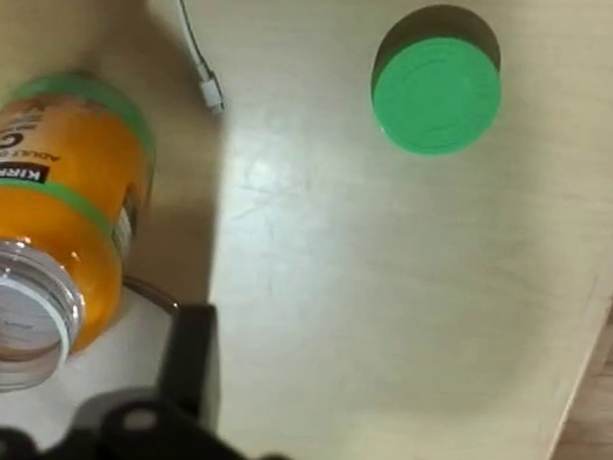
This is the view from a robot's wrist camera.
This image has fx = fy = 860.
Prompt: Say which is more distant from the camera: the spot at pixel (x=521, y=244) or the spot at pixel (x=22, y=45). Use a full sentence.
Response: Given the spot at pixel (x=521, y=244) and the spot at pixel (x=22, y=45), the farther one from the lens is the spot at pixel (x=521, y=244).

Prompt: Is the spot at pixel (x=497, y=235) less than 40 centimetres out from the lens? Answer yes or no.
Response: no

Prompt: What distance is the spot at pixel (x=599, y=211) from the camera at, in cm? Use a full sentence.
Response: The range from the camera to the spot at pixel (x=599, y=211) is 54 centimetres.

Prompt: Tell me the distance from the viewpoint to the spot at pixel (x=495, y=34). Report lengths in cm. Use a full sentence.
Response: Looking through the camera, the spot at pixel (x=495, y=34) is about 48 centimetres away.

Prompt: How far away does the spot at pixel (x=566, y=181) sit from the point where this was shot, in cm? Use a full sentence.
Response: Looking through the camera, the spot at pixel (x=566, y=181) is about 53 centimetres away.

